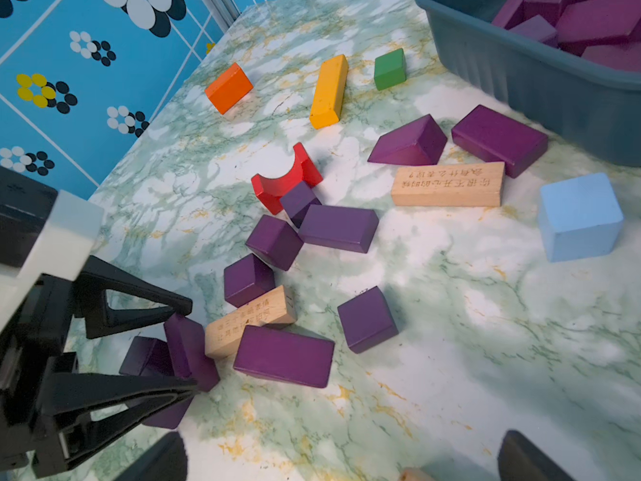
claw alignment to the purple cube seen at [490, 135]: 11.4 cm right / 6.1 cm up
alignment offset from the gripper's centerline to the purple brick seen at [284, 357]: 3.6 cm left / 7.1 cm down
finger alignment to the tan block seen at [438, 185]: 7.6 cm right / 3.0 cm up
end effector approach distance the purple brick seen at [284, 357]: 11.8 cm
